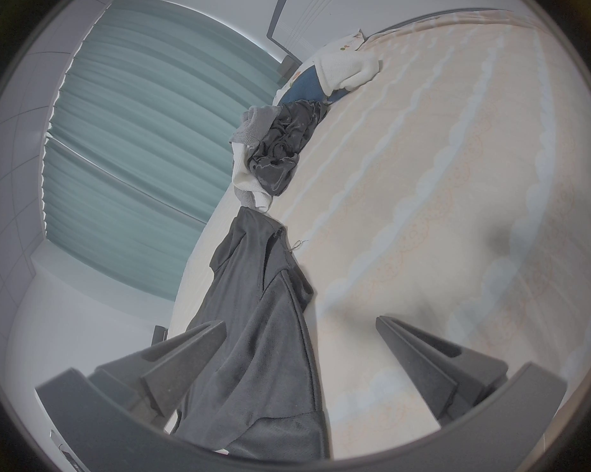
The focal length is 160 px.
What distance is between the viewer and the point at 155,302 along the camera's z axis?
74.57 inches

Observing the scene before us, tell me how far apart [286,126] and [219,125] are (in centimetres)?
130.3

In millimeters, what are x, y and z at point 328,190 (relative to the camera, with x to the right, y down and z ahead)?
(41, -57, 200)

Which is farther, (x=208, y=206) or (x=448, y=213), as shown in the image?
(x=208, y=206)

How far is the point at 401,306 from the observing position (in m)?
0.09

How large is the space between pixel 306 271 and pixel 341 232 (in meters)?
0.05

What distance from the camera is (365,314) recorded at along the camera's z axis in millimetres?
103

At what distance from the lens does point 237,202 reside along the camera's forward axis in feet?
2.02

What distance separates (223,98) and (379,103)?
1.52 m

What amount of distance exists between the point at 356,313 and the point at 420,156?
0.14 metres

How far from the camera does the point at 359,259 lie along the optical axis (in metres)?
0.13

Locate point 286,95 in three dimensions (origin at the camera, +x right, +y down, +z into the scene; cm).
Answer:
(-2.1, -33.1, 31.9)

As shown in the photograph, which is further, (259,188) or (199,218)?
(199,218)

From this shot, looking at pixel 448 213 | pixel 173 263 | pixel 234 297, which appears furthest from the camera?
pixel 173 263

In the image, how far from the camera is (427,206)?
9.9cm

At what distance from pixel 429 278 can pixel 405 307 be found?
0.075 ft

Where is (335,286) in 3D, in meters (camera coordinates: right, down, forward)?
(0.034, 0.042, 0.133)

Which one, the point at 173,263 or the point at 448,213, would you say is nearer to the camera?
the point at 448,213

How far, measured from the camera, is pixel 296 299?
14.2 cm

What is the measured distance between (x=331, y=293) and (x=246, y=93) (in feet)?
5.54

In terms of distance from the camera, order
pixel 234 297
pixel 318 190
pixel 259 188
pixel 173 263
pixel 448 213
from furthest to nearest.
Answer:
pixel 173 263 → pixel 259 188 → pixel 234 297 → pixel 318 190 → pixel 448 213

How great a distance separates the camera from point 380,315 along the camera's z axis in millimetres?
95

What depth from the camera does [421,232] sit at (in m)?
0.10
